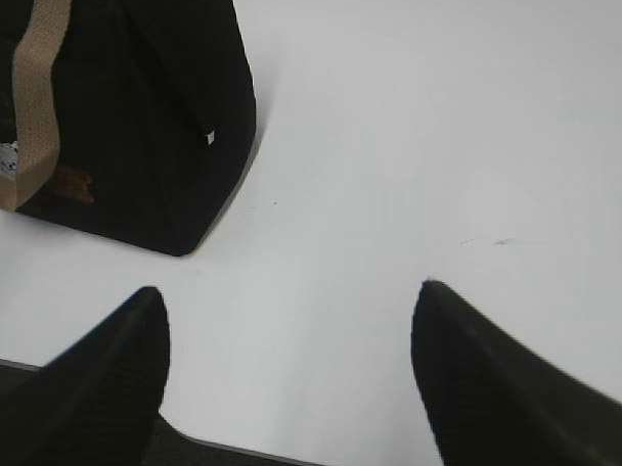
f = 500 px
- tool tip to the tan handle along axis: 195 millimetres
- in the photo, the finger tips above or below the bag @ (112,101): below
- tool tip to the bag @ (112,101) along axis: 210 millimetres
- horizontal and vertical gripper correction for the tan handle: left by 136 millimetres / up by 42 millimetres
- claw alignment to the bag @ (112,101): left by 105 millimetres / up by 13 millimetres
